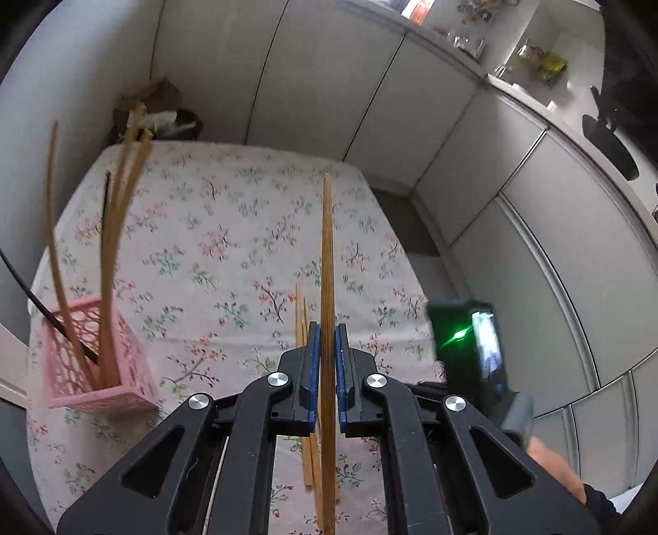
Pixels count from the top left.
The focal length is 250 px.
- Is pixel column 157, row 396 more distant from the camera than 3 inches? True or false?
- true
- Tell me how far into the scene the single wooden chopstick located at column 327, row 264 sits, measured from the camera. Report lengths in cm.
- Maybe 15.5 centimetres.
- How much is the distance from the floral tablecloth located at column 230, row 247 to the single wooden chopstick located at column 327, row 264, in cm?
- Around 20.8 centimetres.
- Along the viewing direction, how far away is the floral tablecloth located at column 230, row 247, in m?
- It's roughly 0.317 metres from the lens.
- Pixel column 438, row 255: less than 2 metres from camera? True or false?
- true
